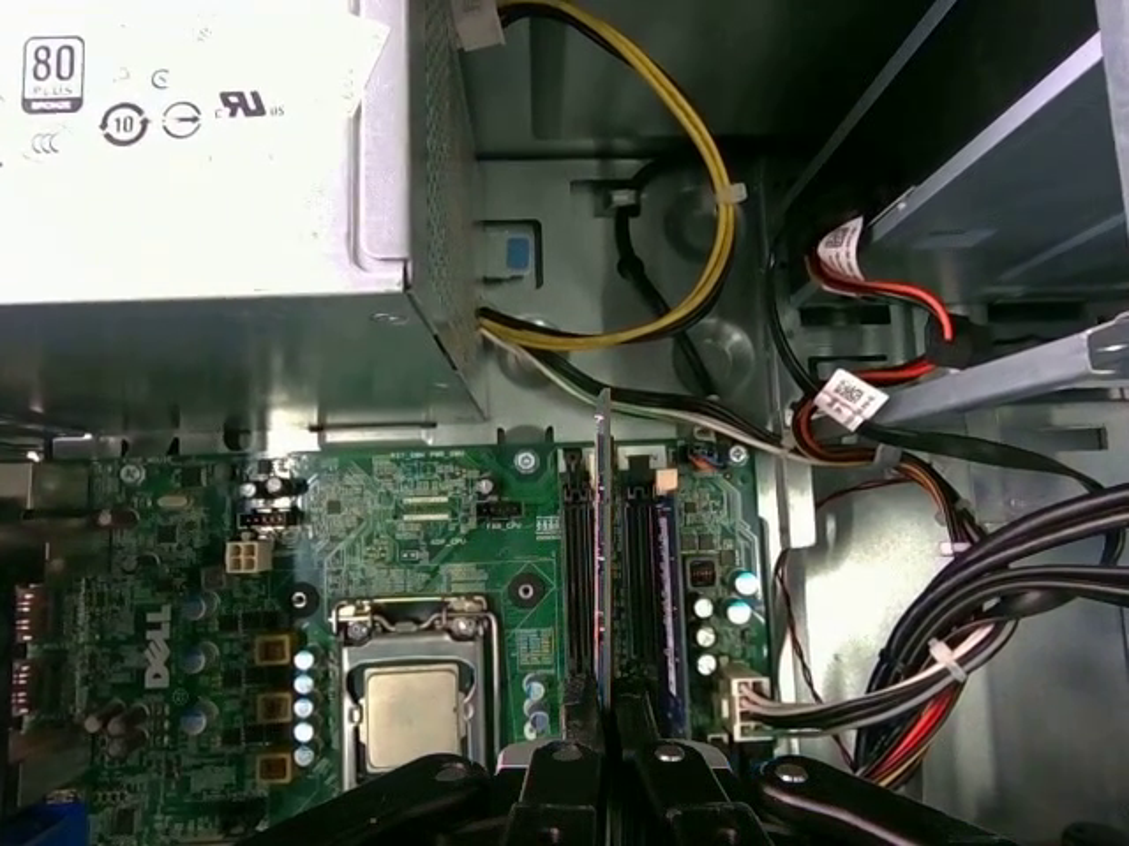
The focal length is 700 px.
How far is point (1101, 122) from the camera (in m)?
0.13
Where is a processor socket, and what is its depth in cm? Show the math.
Position in the image: (420, 677)
Opposite edges: (342, 695), (497, 684)
Span in the image = sqrt((497 - 342)^2 + (695 - 684)^2) = 155 px
True span: about 5.0 cm
Depth = focal length * true span / span in the image = 700 * 5.0 / 155 = 22.6 cm
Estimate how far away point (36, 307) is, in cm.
10.0
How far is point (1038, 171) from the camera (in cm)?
15.0
